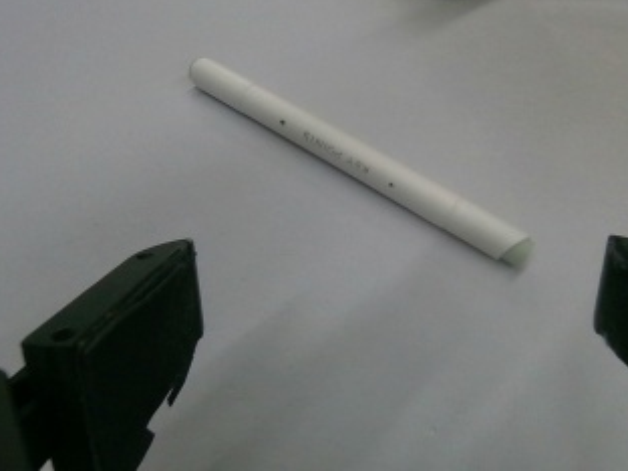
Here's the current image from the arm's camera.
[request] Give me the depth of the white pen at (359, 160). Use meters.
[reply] The camera is separated from the white pen at (359, 160) by 0.155 meters.
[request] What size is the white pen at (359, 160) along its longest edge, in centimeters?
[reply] Tip to tip, the white pen at (359, 160) measures about 14.5 centimeters.
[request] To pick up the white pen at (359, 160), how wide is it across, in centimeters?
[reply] Side to side, the width of the white pen at (359, 160) is about 1.2 centimeters.
